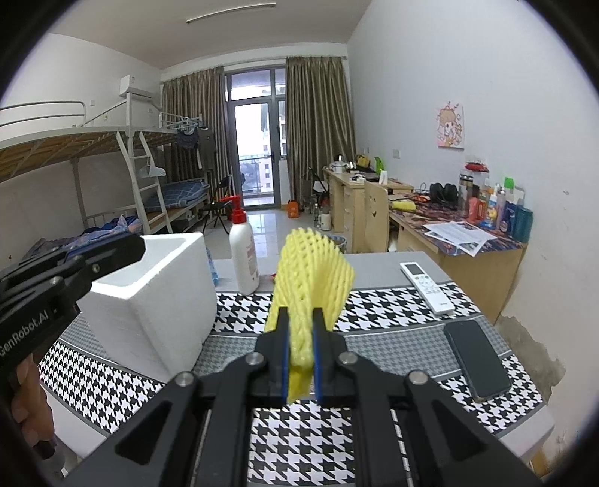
**which one closer to camera, the black phone at (476, 359) or the white spray bottle at (243, 259)? Return JSON.**
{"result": "black phone"}

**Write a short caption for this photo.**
Gripper holding yellow foam netting in a dorm-style room

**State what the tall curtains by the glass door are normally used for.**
Blocking light and giving privacy

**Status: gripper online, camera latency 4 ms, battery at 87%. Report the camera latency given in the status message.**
The camera latency is 4 ms.

**How much distance separates the camera from the white remote at (426, 286), in feet? Return JSON.**
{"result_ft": 1.4}

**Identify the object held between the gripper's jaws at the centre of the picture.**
It is a piece of yellow foam netting.

**Answer this for the image: the foam box at (149, 292) closer to the camera than pixel (202, 218)? Return JSON.**
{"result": true}

